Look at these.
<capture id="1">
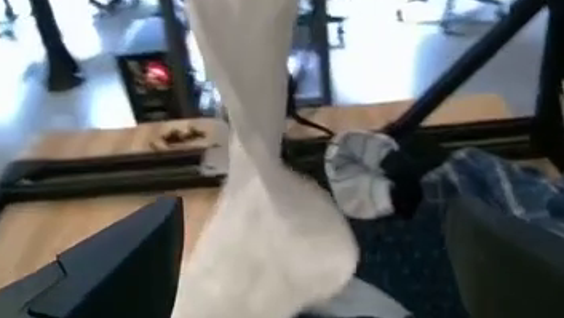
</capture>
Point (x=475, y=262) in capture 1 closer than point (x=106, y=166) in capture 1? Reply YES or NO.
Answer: YES
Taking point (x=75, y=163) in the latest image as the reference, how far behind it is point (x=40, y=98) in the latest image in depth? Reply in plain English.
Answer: About 225.9 centimeters.
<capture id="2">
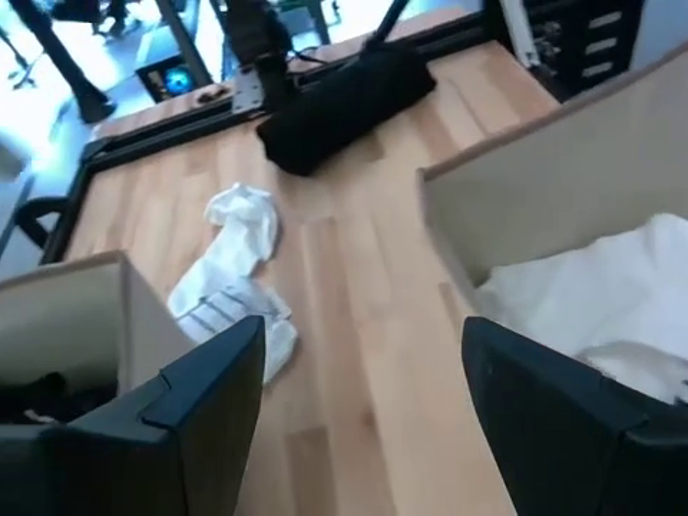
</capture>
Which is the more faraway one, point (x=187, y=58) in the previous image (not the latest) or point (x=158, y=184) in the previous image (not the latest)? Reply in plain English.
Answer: My answer is point (x=187, y=58) in the previous image (not the latest).
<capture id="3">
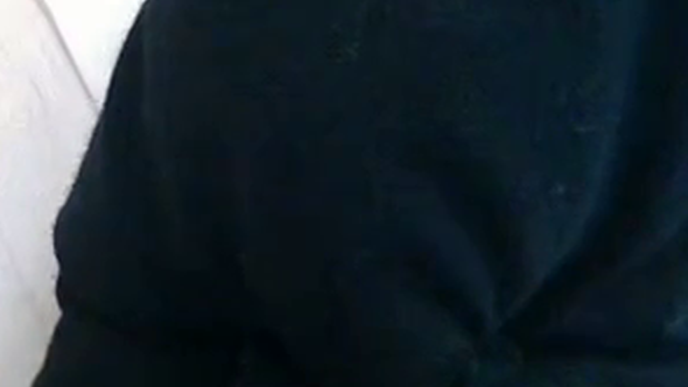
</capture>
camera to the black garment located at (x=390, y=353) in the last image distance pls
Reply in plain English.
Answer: I'd say 9.0 centimeters.
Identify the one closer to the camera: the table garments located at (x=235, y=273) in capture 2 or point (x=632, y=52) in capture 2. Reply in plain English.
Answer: The table garments located at (x=235, y=273) in capture 2 sits closer.
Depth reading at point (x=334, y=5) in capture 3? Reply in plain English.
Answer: That's 9.4 centimeters.
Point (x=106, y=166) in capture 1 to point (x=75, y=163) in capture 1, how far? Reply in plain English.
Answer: I'd say 5.0 centimeters.
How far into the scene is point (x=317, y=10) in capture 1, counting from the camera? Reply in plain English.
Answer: 211.6 centimeters, roughly.
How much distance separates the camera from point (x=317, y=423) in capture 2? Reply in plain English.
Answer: 39.8 centimeters, roughly.
